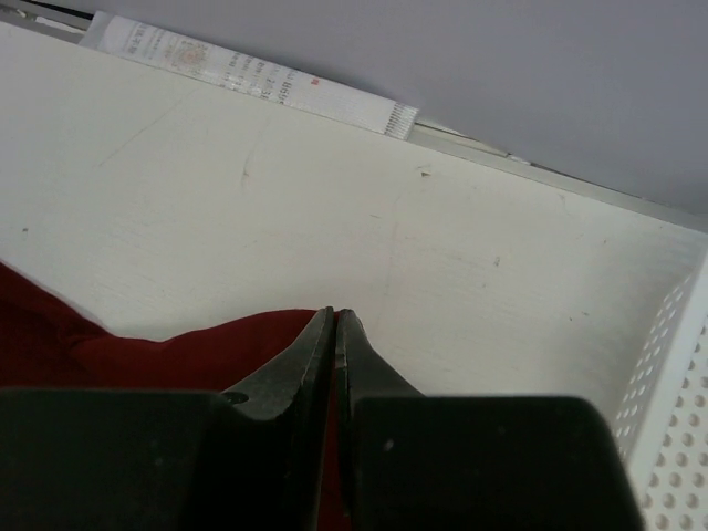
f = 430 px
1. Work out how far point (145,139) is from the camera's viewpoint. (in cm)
The depth is 34.4 cm.
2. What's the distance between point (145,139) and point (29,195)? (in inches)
Around 3.9 in, point to point.
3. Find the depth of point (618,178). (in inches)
It's roughly 12.4 in from the lens.
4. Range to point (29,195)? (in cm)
Roughly 33.7 cm.
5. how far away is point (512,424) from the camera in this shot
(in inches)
Estimated at 1.2 in.
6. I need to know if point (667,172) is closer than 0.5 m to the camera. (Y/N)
Y
